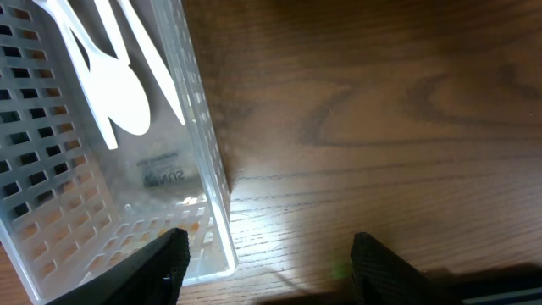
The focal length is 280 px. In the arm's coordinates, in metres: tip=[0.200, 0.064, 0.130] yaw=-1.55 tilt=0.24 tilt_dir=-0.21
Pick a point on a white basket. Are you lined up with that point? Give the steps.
White basket: at (76, 224)
Where the gripper would land: (260, 158)
Error right in the picture ≈ -0.137 m
Error up in the picture ≈ -0.039 m
Picture right, in the arm's axes = (cos(yaw), sin(yaw)) = (cos(-1.55), sin(-1.55)) = (0.021, -1.000)
Picture up, in the arm's axes = (-sin(yaw), cos(yaw)) = (1.000, 0.021)
Move = error right · picture right + error up · picture up = -0.137 · (0.021, -1.000) + (-0.039) · (1.000, 0.021) = (-0.042, 0.136) m
Goal = tip + move = (0.200, 0.064) + (-0.042, 0.136) = (0.158, 0.200) m
Length of the move = √((-0.042)² + 0.136²) = 0.142 m
Lined up (within 0.02 m)? 0.142 ≥ 0.02, so no
